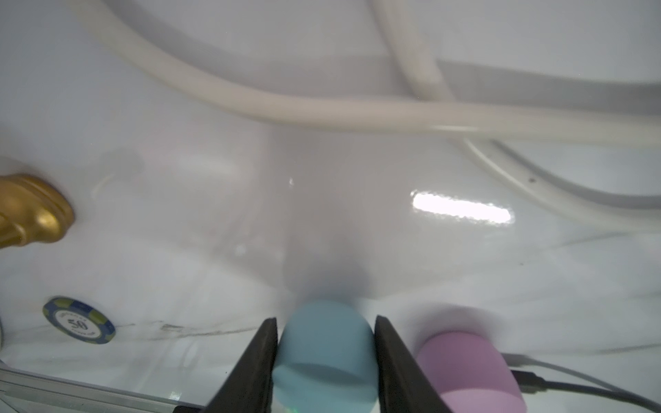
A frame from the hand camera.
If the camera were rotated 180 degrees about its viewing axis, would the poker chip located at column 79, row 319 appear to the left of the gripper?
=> no
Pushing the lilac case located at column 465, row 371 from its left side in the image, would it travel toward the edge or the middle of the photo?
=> the edge
